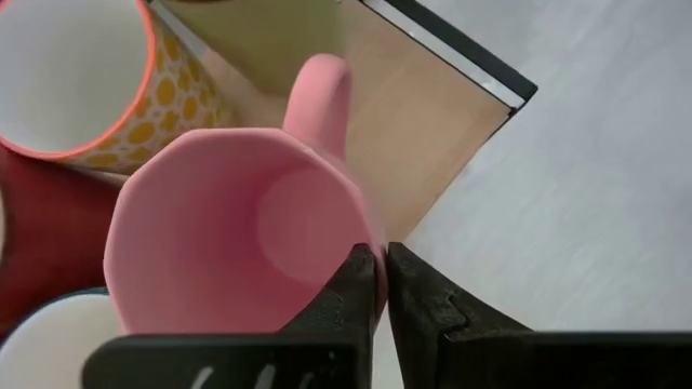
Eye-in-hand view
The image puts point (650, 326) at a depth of 335 millimeters.
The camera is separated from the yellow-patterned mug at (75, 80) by 153 millimeters.
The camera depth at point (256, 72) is 207 millimeters.
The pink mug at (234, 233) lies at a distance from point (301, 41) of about 111 millimeters.
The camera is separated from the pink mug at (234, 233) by 140 millimeters.
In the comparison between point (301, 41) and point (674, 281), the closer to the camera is point (301, 41).
